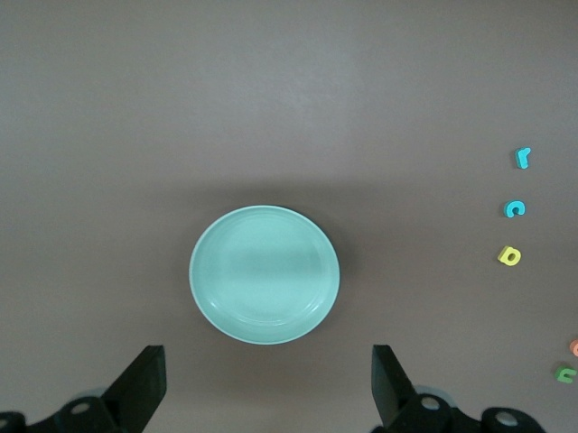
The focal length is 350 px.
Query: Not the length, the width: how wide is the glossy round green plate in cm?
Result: 19.7
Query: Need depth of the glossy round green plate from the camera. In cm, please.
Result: 48.0
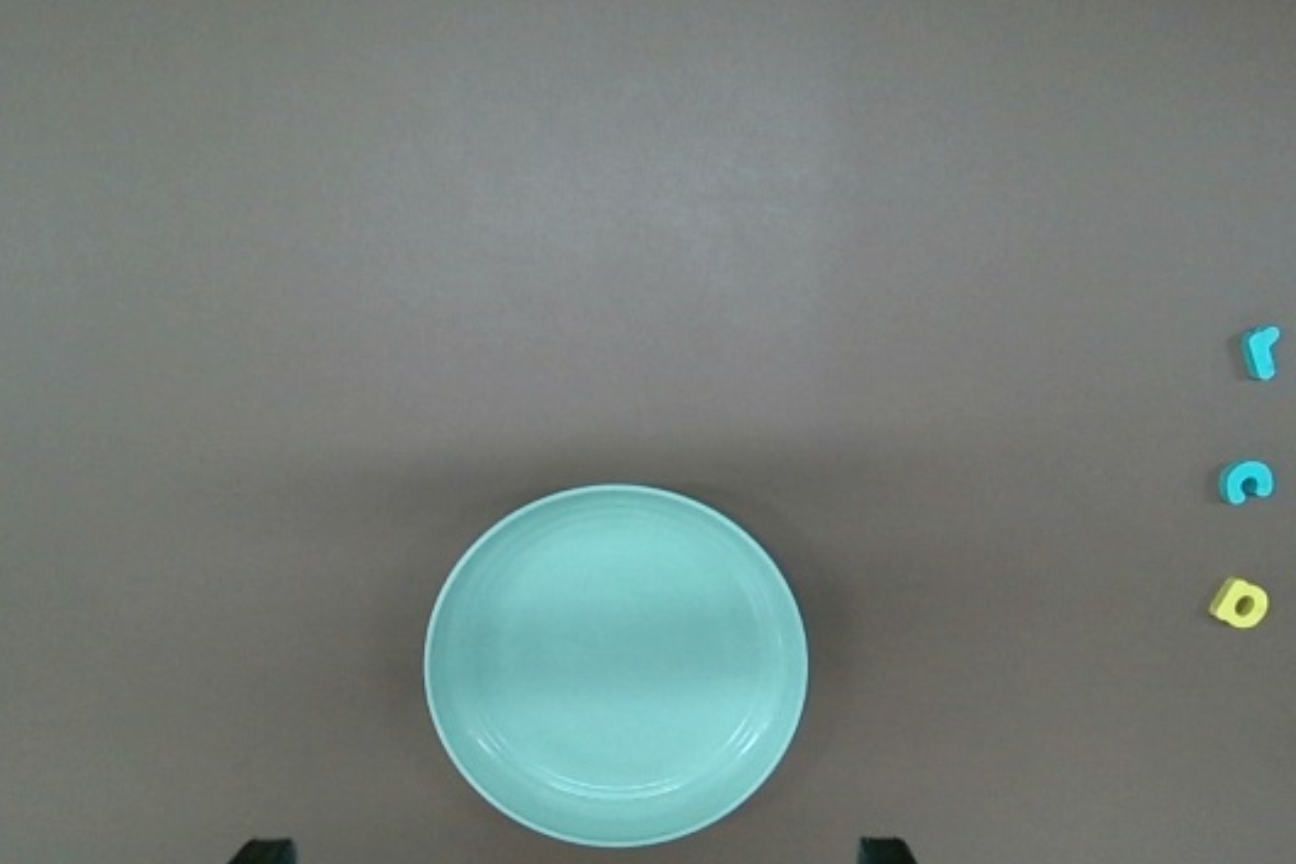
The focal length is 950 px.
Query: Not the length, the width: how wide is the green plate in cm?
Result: 19.6
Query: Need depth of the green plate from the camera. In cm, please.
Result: 50.4
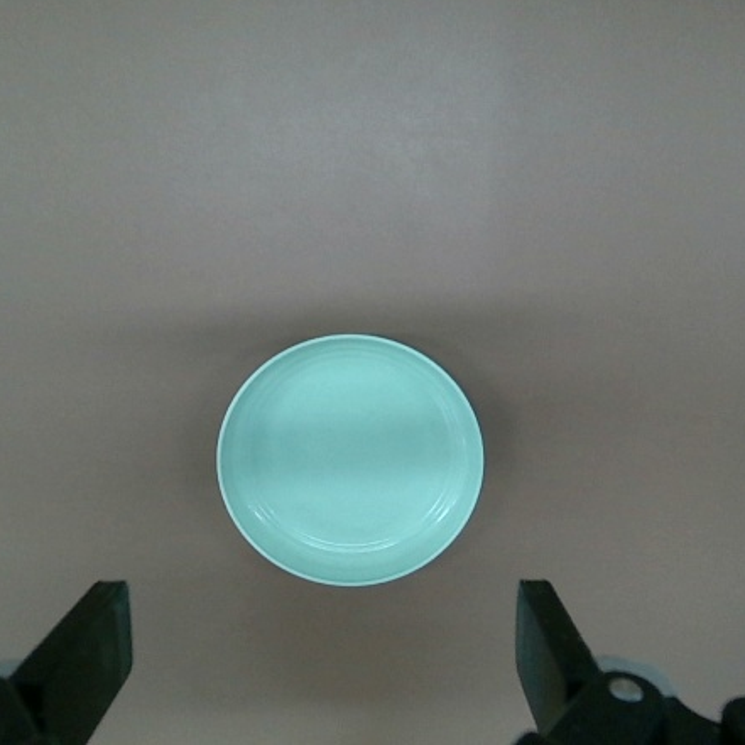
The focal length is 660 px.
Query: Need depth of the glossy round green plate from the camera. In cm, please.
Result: 50.2
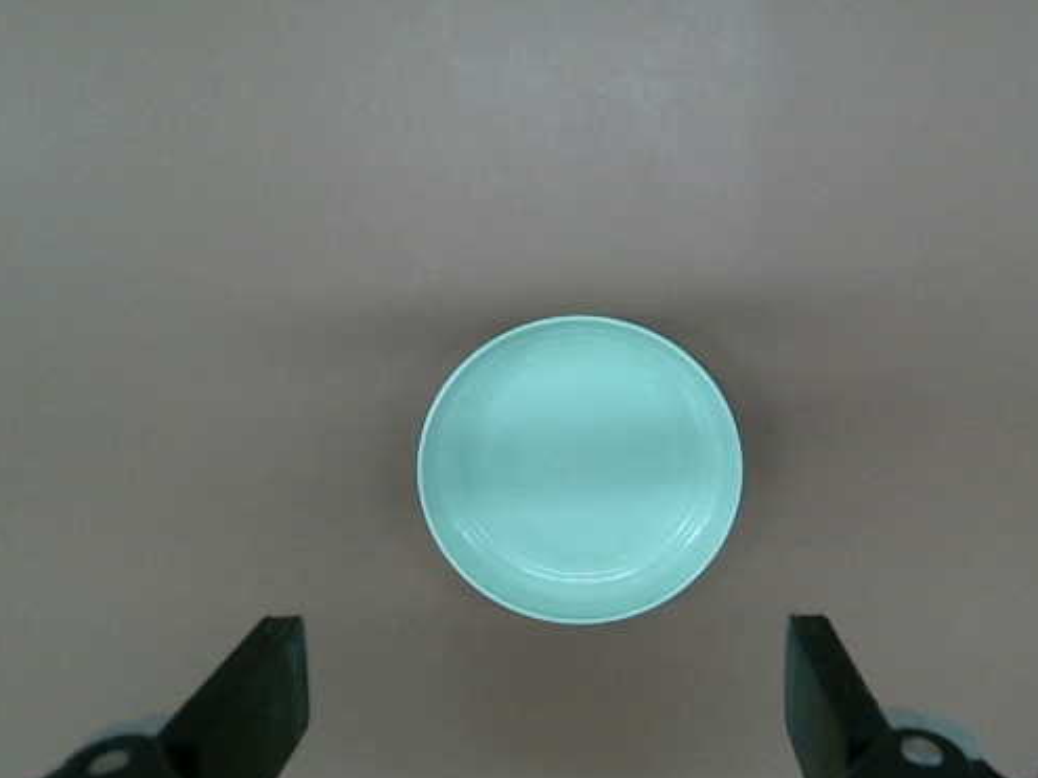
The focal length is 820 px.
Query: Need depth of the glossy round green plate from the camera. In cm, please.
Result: 51.2
